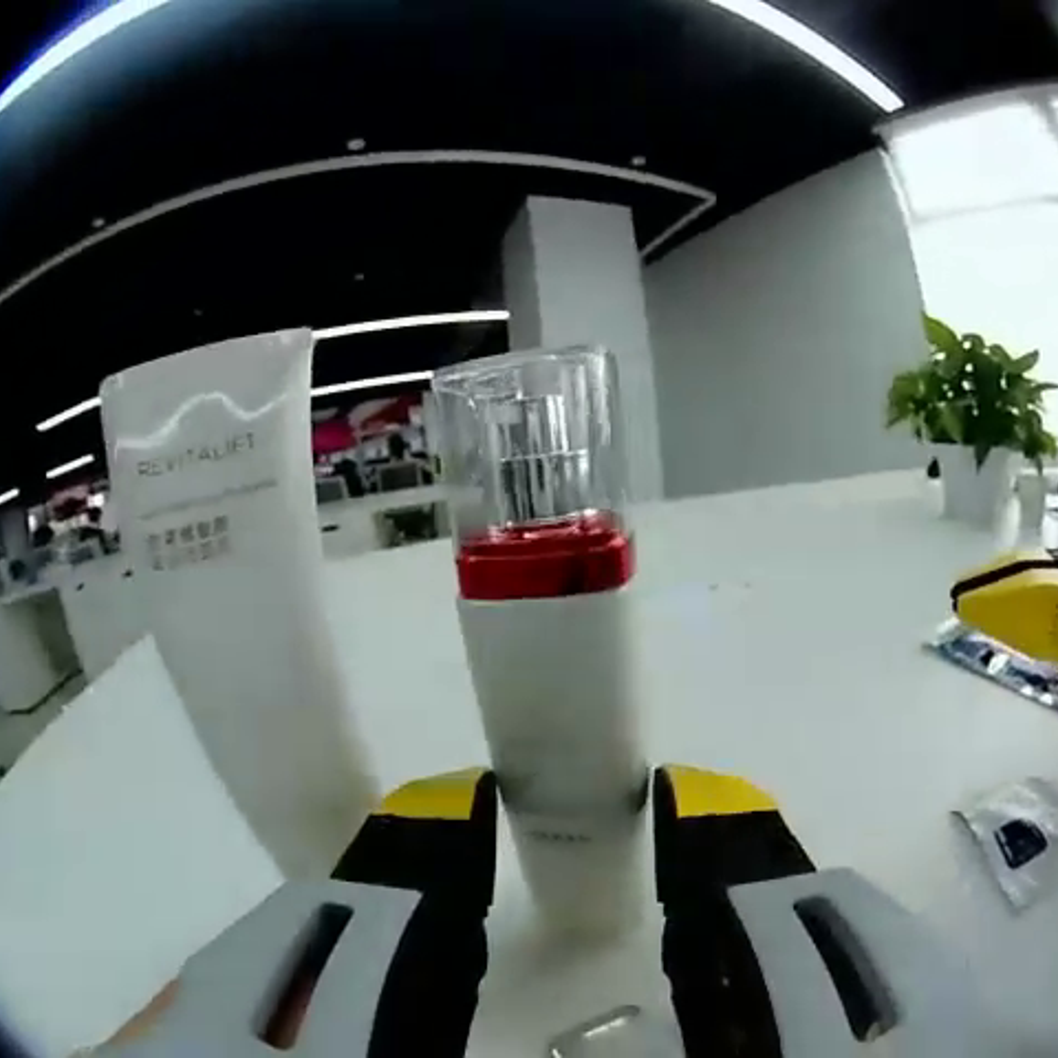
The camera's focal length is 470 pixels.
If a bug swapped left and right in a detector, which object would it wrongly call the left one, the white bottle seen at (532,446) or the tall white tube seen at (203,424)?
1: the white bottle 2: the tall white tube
1
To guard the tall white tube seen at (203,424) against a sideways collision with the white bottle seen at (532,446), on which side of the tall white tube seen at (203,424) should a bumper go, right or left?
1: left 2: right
2
